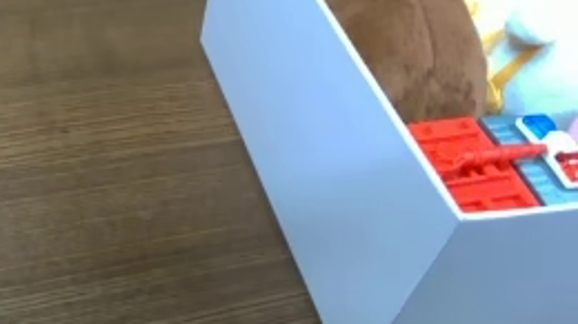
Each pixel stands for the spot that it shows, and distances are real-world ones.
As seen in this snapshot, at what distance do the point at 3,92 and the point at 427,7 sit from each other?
18.0 centimetres

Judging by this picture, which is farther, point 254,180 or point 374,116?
point 254,180

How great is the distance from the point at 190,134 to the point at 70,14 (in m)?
0.100

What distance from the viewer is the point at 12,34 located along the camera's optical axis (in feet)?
1.103

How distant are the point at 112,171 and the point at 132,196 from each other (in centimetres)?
1.5

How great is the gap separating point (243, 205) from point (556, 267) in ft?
0.391

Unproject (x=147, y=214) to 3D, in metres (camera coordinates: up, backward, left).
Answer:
(-0.021, -0.281, 0.056)

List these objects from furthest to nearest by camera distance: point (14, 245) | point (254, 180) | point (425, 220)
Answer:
point (254, 180)
point (14, 245)
point (425, 220)

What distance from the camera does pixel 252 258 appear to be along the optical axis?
0.279 m

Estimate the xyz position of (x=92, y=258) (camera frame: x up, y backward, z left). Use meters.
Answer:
(-0.036, -0.260, 0.073)

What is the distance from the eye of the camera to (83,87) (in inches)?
12.66

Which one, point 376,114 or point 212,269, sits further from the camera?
point 212,269

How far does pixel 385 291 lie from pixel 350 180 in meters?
0.036

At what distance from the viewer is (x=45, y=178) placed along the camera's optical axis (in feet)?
0.919

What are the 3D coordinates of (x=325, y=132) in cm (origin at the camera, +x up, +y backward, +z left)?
(1.0, -24.7, -1.1)

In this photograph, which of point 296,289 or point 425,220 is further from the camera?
point 296,289

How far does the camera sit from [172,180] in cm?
29.6

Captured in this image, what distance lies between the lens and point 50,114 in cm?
30.5

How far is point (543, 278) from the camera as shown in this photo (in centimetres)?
22.7

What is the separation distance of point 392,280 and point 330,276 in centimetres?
4.1

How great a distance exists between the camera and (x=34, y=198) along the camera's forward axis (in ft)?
0.892

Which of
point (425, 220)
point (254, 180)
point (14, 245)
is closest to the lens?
point (425, 220)

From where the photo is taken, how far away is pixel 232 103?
13.02 inches
